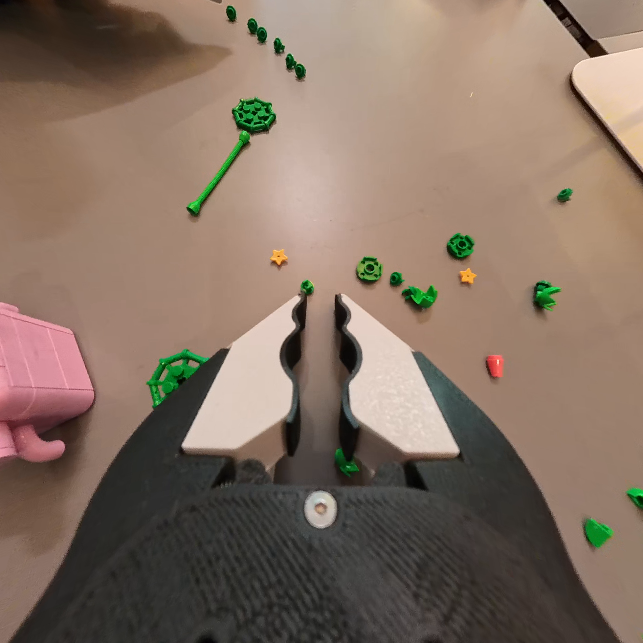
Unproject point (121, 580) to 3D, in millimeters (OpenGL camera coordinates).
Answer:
(-31, -40, -42)

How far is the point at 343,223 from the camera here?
0.573 ft

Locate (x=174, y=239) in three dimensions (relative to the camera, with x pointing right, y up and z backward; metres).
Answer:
(-0.088, 0.049, -0.163)

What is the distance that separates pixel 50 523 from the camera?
4.77 inches

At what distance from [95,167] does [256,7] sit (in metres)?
0.193

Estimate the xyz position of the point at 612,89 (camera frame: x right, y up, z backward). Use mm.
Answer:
(240, 192, -223)

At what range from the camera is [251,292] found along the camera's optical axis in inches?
6.21

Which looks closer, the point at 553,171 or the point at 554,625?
the point at 554,625

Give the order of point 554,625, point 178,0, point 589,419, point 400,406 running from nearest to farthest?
point 554,625, point 400,406, point 589,419, point 178,0

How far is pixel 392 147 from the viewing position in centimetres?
19.5

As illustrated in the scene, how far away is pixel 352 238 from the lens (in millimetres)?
172

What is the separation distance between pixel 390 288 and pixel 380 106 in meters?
0.148

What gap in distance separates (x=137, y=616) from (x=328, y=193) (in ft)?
0.631

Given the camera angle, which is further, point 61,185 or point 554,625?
point 61,185

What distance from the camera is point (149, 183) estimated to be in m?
0.172

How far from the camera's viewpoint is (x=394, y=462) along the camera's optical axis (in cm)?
6.1

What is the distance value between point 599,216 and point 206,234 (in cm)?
26.7

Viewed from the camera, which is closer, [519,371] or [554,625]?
[554,625]

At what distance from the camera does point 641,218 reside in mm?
192

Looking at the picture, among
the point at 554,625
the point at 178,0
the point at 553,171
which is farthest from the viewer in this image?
the point at 178,0

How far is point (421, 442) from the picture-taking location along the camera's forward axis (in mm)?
65

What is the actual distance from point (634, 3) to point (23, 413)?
22.39 inches

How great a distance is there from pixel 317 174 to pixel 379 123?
6.8 centimetres
